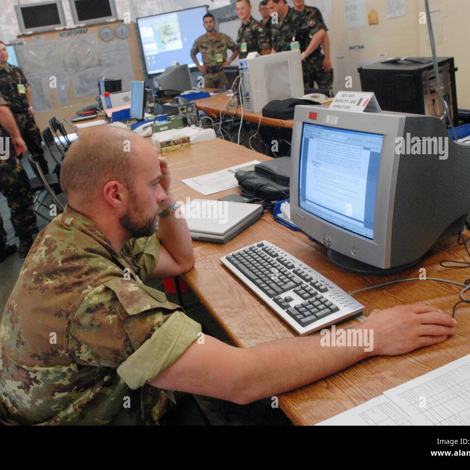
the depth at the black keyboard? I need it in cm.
142
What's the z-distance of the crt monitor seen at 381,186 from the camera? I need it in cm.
133
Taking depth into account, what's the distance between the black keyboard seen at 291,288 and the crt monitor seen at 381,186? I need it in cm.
34
